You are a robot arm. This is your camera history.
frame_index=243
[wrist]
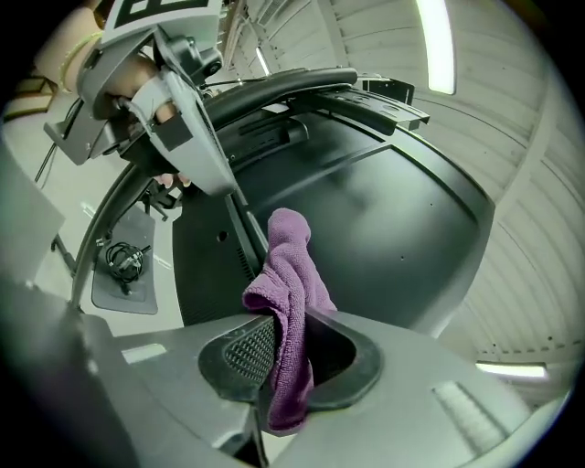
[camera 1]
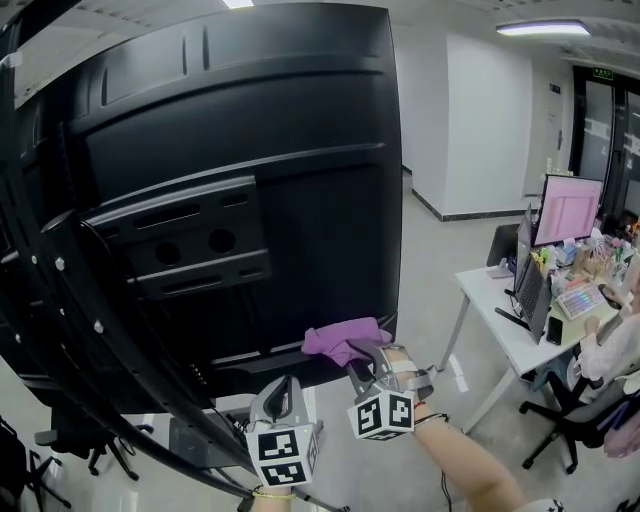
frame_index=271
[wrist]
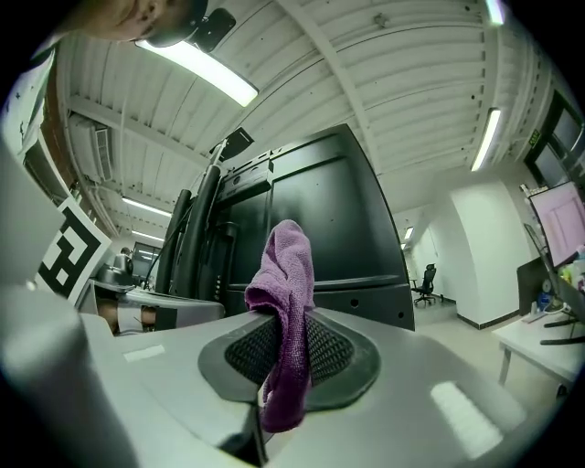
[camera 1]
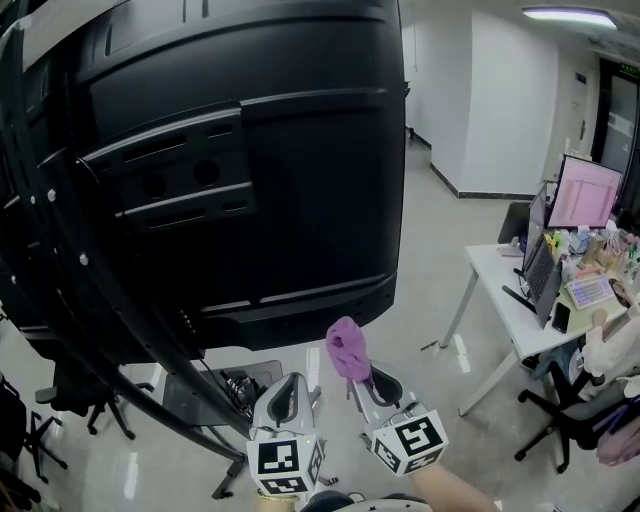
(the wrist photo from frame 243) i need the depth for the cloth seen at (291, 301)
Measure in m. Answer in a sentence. The cloth seen at (291, 301) lies at roughly 0.094 m from the camera.
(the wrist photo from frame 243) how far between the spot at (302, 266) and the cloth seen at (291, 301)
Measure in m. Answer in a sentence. The segment joining the spot at (302, 266) and the cloth seen at (291, 301) has a length of 0.029 m.
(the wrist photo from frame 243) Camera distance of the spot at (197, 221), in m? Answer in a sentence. The spot at (197, 221) is at a depth of 0.170 m.
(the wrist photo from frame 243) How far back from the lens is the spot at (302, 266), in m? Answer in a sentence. The depth of the spot at (302, 266) is 0.110 m.
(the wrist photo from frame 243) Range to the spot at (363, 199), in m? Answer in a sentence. The distance from the camera to the spot at (363, 199) is 0.176 m.
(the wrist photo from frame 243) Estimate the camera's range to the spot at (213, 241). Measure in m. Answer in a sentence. The estimated depth of the spot at (213, 241) from the camera is 0.152 m.
